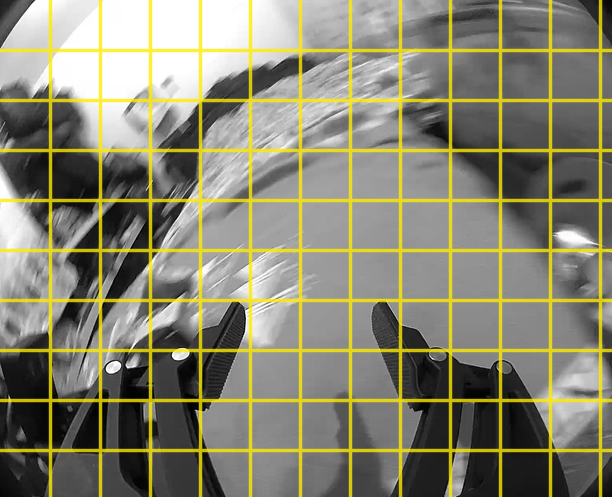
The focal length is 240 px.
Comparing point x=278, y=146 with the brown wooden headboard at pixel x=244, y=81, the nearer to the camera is point x=278, y=146.
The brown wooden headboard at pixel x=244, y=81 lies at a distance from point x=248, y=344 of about 239 cm.
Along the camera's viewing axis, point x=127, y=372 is 6 cm out.
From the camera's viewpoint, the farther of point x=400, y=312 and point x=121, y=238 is point x=121, y=238.
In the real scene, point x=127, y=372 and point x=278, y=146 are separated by 76 cm, point to point.
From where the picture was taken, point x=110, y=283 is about 121 cm away.
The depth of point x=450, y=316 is 14 cm.
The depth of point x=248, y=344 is 22 cm.
